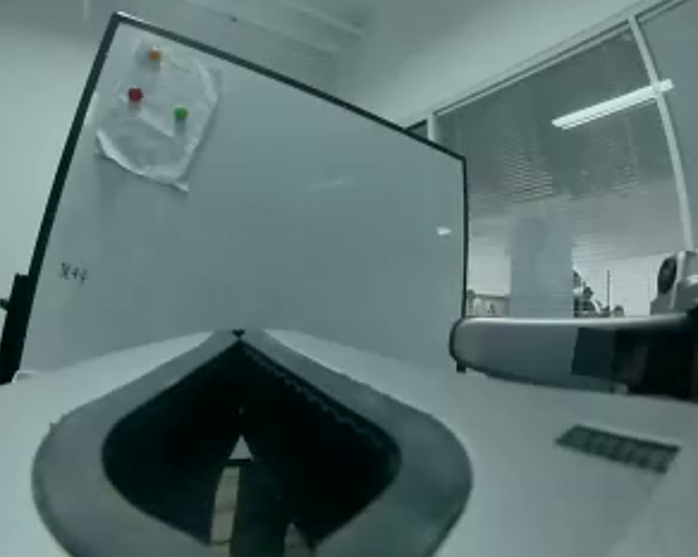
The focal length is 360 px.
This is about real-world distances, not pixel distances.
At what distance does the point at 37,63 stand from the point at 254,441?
9.371 ft

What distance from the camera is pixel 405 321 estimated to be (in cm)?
105.5

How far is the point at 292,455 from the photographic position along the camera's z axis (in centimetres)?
9.7

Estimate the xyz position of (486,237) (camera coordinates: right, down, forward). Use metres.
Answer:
(0.757, -0.194, 2.040)

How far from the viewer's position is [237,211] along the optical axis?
2.338 feet

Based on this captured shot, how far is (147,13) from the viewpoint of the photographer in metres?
1.955

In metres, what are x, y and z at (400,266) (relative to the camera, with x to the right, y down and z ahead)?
(0.140, -0.030, 1.035)

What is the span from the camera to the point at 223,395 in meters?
0.104

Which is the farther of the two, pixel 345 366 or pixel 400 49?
pixel 400 49

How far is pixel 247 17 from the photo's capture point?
241.2 centimetres

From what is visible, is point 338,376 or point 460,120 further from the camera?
point 460,120

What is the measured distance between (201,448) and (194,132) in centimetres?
68.8

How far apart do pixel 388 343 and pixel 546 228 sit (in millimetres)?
1221

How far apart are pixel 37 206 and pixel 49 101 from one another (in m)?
0.748

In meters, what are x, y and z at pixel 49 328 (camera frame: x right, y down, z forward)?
(-0.491, 0.124, 0.500)

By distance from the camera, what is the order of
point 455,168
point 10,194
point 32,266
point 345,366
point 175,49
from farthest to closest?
point 10,194, point 455,168, point 175,49, point 32,266, point 345,366

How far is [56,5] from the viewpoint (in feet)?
4.916

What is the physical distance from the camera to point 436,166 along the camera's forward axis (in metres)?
1.145

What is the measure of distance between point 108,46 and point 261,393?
0.750m

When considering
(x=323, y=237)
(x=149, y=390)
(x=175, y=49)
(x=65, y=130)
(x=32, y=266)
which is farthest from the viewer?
(x=65, y=130)

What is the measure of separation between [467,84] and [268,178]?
1.815 meters

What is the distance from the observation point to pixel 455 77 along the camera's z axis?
2077 millimetres

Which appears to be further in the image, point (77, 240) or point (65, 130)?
point (65, 130)
